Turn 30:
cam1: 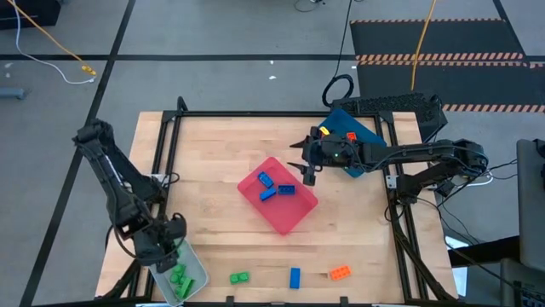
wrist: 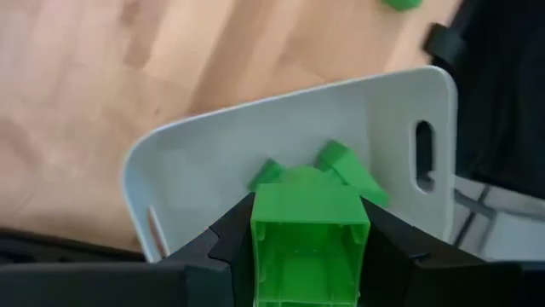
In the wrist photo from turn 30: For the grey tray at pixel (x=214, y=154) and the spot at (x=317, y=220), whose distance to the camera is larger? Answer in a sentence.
The grey tray at pixel (x=214, y=154) is further away.
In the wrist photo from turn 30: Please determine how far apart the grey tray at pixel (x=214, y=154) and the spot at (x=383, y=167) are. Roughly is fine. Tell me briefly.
Around 151 millimeters.
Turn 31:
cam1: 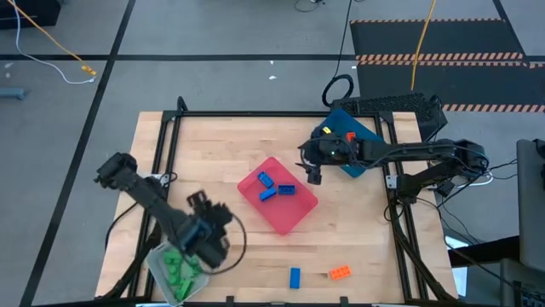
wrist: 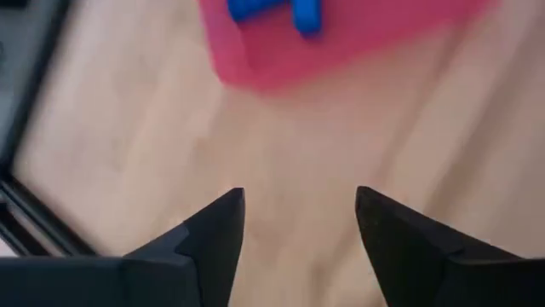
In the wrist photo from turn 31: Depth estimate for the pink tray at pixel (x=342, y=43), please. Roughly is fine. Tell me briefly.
Estimated at 271 millimeters.
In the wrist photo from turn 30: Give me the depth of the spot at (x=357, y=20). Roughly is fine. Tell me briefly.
Around 231 millimeters.
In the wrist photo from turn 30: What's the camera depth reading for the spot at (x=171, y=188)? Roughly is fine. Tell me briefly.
Estimated at 207 millimeters.
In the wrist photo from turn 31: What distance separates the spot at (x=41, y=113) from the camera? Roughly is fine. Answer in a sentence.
I'd say 409 millimeters.
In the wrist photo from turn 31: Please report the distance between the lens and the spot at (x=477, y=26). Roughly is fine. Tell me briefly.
Roughly 236 millimeters.
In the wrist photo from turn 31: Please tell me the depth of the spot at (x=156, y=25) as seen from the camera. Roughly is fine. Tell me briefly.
Roughly 347 millimeters.
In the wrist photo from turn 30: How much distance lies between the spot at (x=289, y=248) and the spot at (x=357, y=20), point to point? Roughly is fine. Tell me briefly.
Around 217 millimeters, point to point.
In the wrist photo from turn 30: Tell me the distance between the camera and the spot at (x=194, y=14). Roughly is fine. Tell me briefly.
Depth: 184 millimeters.
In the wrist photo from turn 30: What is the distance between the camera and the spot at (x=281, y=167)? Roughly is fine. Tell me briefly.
Somewhere near 227 millimeters.
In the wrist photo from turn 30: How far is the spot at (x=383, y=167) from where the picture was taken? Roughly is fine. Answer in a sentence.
It's 250 millimeters away.
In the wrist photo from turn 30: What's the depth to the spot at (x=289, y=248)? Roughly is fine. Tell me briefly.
Estimated at 80 millimeters.
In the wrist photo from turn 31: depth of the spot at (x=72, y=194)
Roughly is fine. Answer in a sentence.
I'd say 382 millimeters.
